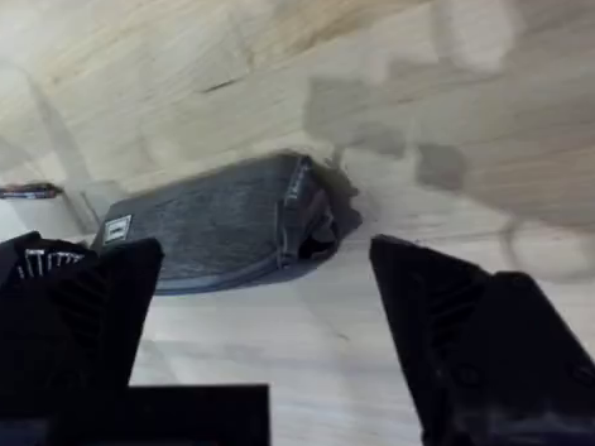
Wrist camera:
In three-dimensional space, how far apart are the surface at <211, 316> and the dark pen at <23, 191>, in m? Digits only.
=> 0.252
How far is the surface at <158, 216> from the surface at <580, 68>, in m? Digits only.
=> 0.263
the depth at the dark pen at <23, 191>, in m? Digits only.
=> 0.480
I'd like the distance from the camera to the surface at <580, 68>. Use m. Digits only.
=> 0.218
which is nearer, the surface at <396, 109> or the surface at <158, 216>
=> surface at <396, 109>
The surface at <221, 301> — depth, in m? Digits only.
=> 0.418
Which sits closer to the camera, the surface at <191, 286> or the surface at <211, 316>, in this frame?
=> surface at <191, 286>
